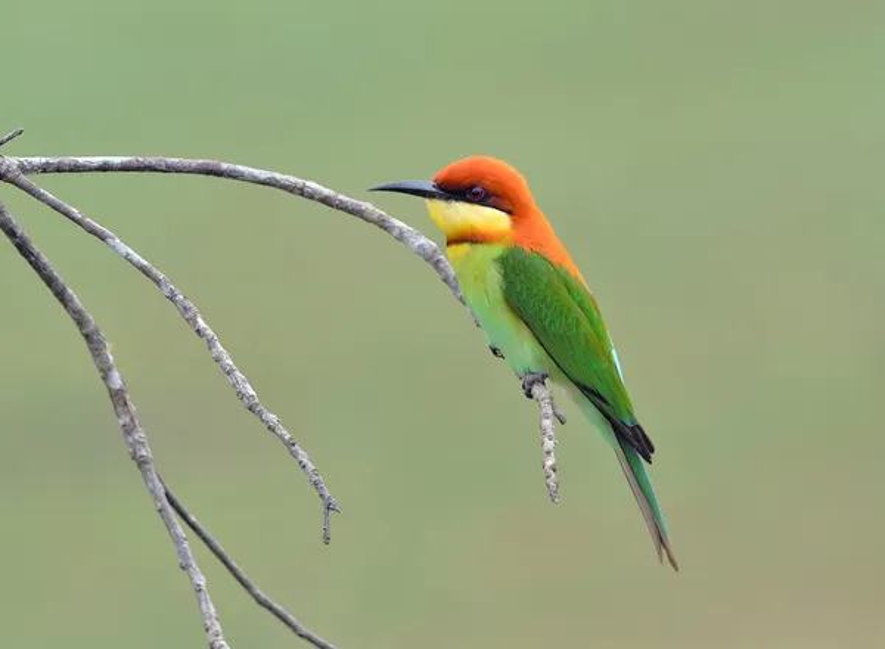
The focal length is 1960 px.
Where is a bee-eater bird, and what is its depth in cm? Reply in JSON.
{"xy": [537, 304], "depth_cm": 76.6}
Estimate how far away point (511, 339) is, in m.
0.785
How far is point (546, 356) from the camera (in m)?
0.782
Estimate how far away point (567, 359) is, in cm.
76.9
